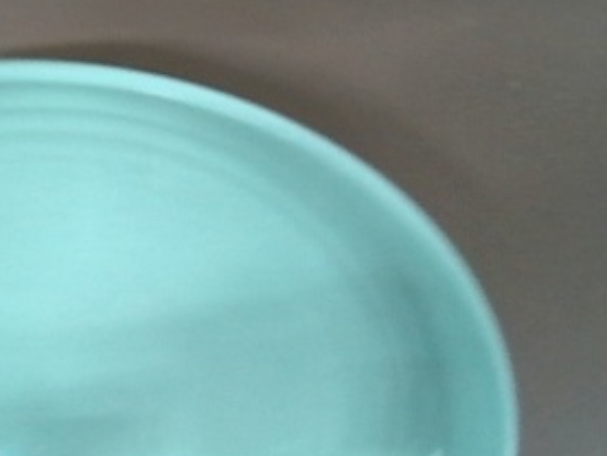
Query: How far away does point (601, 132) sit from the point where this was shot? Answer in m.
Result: 0.185
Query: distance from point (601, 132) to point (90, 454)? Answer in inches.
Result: 5.3
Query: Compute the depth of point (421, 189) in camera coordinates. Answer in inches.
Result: 7.2
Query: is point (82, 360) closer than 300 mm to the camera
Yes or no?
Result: yes
